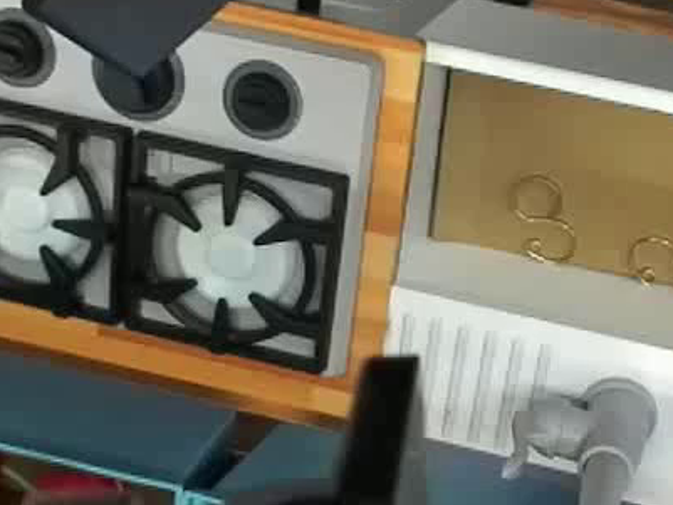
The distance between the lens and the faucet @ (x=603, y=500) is 0.722 meters.
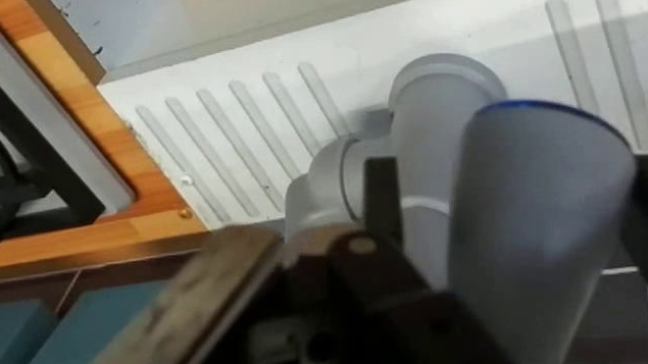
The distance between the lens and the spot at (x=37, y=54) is 0.371 meters.
